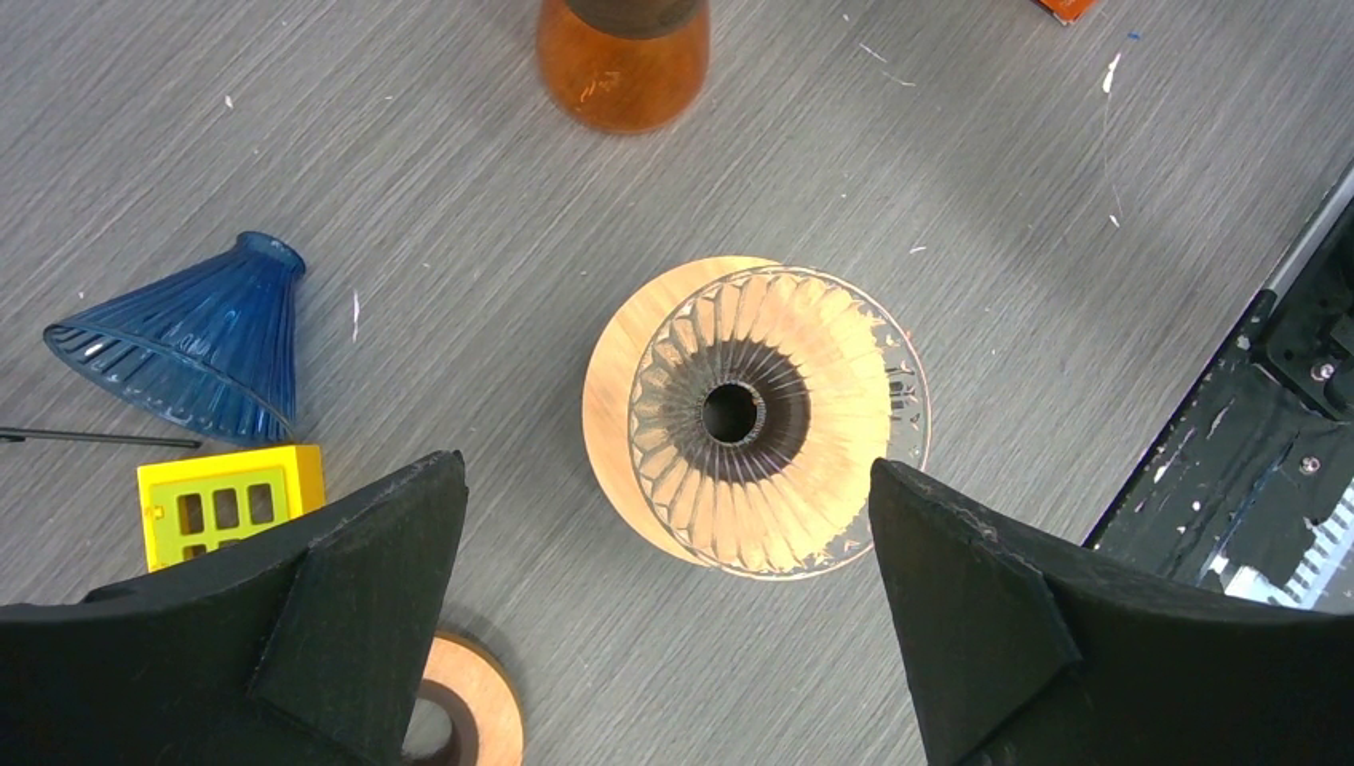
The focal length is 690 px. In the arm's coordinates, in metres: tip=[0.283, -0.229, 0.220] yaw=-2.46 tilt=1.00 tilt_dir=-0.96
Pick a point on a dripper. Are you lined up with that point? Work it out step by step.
Dripper: pixel (831, 383)
Going straight down, the gripper lands at: (636, 471)
Gap right in the image ≈ 0.075 m
Gap up in the image ≈ 0.034 m
Image right, in the arm's axes = (cos(yaw), sin(yaw)) = (cos(-2.46), sin(-2.46)) = (-0.777, -0.630)
Image up, in the arm's axes = (-sin(yaw), cos(yaw)) = (0.630, -0.777)
Move = gap right × image right + gap up × image up = 0.075 × (-0.777, -0.630) + 0.034 × (0.630, -0.777) = (-0.037, -0.074) m
New position = tip + move = (0.283, -0.229) + (-0.037, -0.074) = (0.246, -0.303) m
Distance to move = √((-0.037)² + (-0.074)²) = 0.083 m
Lined up (within 0.02 m)? 0.083 ≥ 0.02, so no
